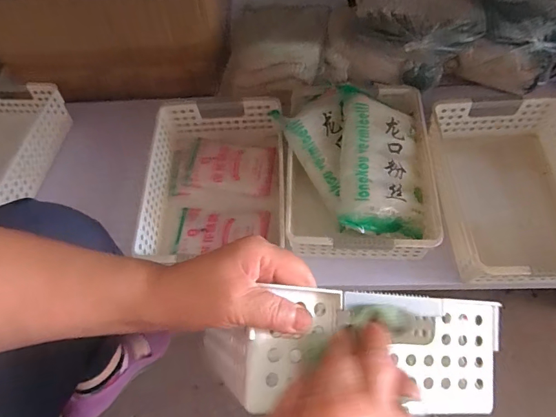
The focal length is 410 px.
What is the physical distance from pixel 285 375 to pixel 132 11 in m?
0.634

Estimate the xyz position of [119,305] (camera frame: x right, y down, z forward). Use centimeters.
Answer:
(-10.6, 6.4, 27.1)

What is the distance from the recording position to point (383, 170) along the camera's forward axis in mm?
578

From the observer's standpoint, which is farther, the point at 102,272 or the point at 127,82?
the point at 127,82

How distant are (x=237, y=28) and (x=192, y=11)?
0.133 metres

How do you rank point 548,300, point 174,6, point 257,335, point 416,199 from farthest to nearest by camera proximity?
point 548,300
point 174,6
point 416,199
point 257,335

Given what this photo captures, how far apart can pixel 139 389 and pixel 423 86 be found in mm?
736

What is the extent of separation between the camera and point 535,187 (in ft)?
2.119

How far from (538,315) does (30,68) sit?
1.031 meters

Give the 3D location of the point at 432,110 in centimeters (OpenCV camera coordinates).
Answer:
(24.9, -15.9, 65.8)

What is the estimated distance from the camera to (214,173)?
0.688m

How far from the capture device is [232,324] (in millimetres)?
255

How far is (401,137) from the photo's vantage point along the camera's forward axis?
61.3 cm

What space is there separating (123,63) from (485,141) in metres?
0.657

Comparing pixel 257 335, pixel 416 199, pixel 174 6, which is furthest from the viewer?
pixel 174 6

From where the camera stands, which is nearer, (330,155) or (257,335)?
(257,335)

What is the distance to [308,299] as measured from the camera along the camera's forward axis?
278 millimetres

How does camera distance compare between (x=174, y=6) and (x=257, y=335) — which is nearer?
(x=257, y=335)

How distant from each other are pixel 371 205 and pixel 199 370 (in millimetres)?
423

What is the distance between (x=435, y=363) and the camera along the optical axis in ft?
0.983

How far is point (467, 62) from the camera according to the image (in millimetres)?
726

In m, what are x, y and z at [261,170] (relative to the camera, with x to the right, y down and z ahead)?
(-0.027, -0.064, 0.679)

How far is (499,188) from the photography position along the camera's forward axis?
668mm
